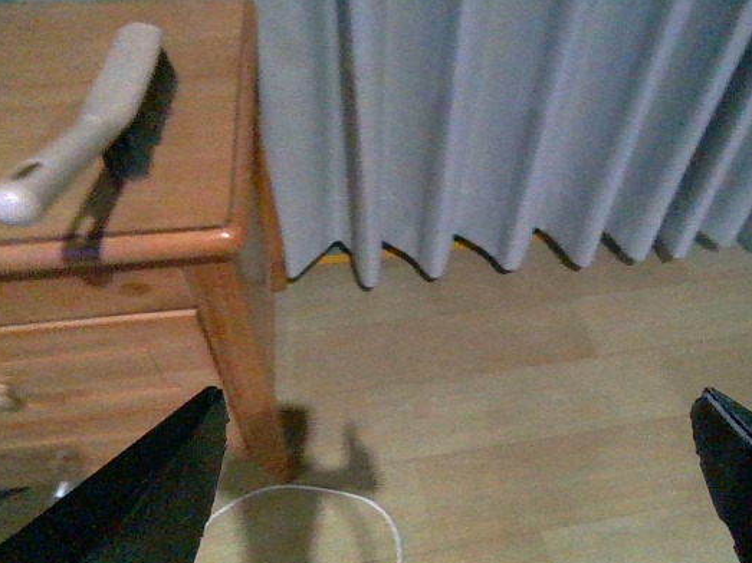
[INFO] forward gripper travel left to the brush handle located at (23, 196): 19 centimetres
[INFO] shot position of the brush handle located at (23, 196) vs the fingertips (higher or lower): higher
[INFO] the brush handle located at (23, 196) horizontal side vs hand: left
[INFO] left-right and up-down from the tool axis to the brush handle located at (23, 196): left: 20 centimetres, down: 3 centimetres
